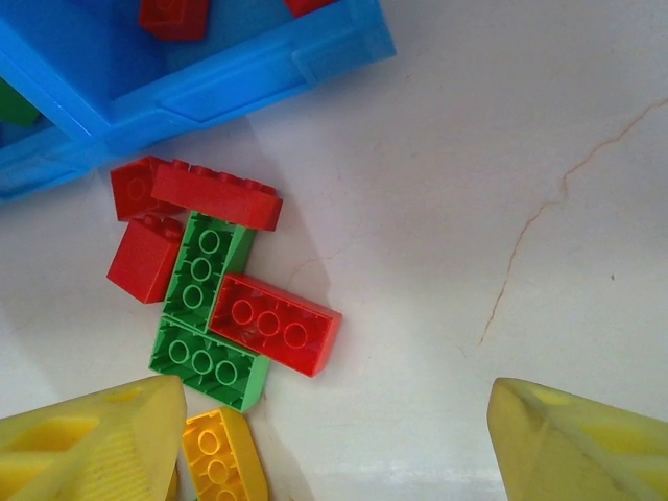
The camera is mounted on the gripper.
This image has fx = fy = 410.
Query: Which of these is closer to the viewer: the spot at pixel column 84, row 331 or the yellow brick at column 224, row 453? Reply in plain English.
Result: the yellow brick at column 224, row 453
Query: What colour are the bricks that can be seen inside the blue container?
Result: Red and green bricks are in the blue container.
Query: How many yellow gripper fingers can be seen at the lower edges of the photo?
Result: There are two yellow gripper fingers.
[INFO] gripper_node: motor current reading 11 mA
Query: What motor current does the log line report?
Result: The log line reports a motor current of 11 mA.
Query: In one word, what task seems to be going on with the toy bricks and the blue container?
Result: Sorting
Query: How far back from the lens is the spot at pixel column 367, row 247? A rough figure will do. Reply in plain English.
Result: Somewhere near 217 mm.
